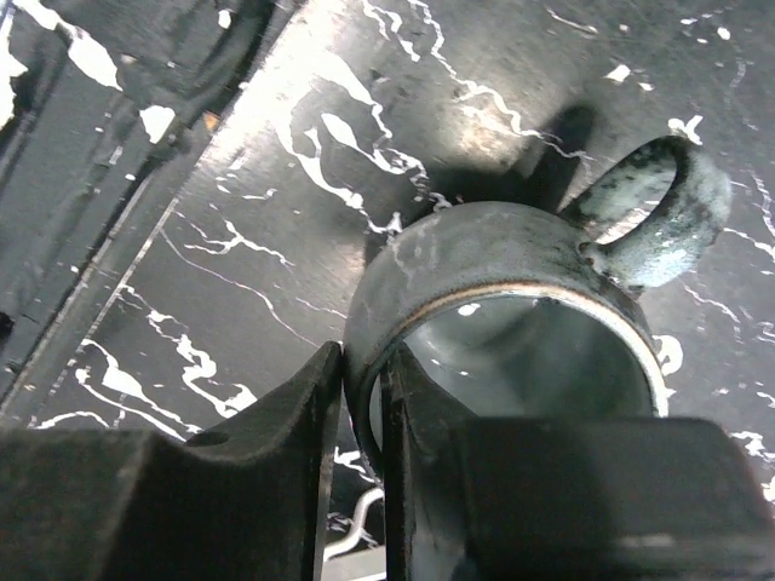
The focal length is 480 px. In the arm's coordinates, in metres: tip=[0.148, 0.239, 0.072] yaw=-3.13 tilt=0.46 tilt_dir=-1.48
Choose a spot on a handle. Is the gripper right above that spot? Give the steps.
Handle: pixel (666, 245)
Going straight down, the gripper lands at: (362, 348)
Offset right in the picture ≈ 0.073 m
Offset up in the picture ≈ 0.042 m
Picture right, in the arm's axes = (cos(yaw), sin(yaw)) = (cos(-3.13), sin(-3.13)) = (-1.000, -0.012)
Picture up, in the arm's axes = (-sin(yaw), cos(yaw)) = (0.012, -1.000)
Move = offset right × picture right + offset up × picture up = 0.073 × (-1.000, -0.012) + 0.042 × (0.012, -1.000) = (-0.072, -0.043) m
Goal = tip + move = (0.148, 0.239) + (-0.072, -0.043) = (0.076, 0.196) m
Length of the move = √((-0.072)² + (-0.043)²) = 0.084 m
Lined up (within 0.02 m)? 0.084 ≥ 0.02, so no
